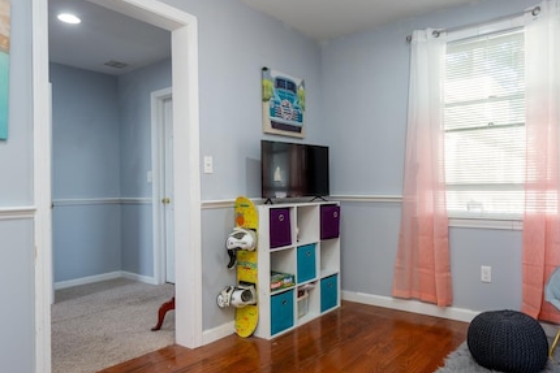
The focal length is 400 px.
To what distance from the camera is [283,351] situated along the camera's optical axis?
2506 millimetres

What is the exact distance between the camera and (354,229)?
11.7ft

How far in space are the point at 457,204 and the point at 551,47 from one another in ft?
4.07

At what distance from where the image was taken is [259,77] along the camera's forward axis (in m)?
3.16

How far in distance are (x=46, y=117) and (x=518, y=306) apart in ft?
10.2

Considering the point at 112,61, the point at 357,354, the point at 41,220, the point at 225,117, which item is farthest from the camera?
the point at 112,61

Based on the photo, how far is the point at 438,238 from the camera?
2.98 meters

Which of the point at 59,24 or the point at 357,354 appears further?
the point at 59,24

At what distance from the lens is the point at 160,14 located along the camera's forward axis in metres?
2.48

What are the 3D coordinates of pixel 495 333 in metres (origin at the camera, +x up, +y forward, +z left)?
(-0.79, 2.02, -1.16)

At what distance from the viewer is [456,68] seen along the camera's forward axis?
3.00 metres

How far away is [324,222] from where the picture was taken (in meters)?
3.22

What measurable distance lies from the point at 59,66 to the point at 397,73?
3.50 metres

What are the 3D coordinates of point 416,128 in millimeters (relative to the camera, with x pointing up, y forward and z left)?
(468, 3106, -1098)

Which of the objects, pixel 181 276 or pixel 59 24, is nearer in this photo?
pixel 181 276

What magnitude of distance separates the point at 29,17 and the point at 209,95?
42.1 inches

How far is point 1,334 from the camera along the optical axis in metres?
1.83

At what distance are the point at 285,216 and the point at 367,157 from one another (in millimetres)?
1079

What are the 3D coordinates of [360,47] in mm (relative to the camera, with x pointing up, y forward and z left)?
(1247, 3539, -729)

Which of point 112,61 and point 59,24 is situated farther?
point 112,61

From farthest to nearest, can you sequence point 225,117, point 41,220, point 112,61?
point 112,61 > point 225,117 > point 41,220

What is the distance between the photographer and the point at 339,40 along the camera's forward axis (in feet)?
12.1

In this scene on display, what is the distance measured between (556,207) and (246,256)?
2123 mm
